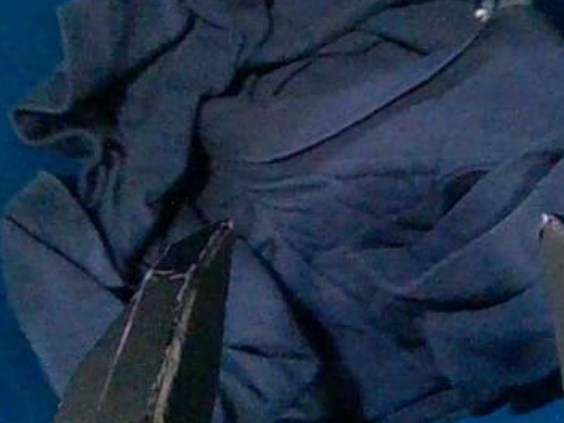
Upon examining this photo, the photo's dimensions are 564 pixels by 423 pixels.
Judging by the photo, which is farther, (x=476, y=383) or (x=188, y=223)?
(x=188, y=223)

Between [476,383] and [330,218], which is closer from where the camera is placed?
[476,383]

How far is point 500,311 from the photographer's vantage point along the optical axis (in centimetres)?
23.4

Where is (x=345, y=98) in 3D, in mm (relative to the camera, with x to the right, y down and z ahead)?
(30, -54, 308)

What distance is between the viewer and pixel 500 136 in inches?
10.87

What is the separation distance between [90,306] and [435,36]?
0.654ft

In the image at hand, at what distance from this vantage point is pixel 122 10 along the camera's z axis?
0.968ft

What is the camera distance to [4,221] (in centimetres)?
26.9

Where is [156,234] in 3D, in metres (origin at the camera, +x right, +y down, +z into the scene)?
(-0.061, 0.011, 0.323)

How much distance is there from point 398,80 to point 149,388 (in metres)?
0.245

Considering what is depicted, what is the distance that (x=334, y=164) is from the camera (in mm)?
310

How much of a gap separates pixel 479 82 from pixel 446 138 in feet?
0.101

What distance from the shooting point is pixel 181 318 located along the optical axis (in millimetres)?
84

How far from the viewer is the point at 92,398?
2.97 inches

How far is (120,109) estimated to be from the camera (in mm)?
316

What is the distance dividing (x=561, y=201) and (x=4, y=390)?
206 mm

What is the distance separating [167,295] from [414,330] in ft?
0.666

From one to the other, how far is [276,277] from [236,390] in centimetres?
5.8

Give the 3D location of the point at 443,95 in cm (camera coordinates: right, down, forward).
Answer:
(7.3, -5.3, 29.2)

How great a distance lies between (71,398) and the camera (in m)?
0.077
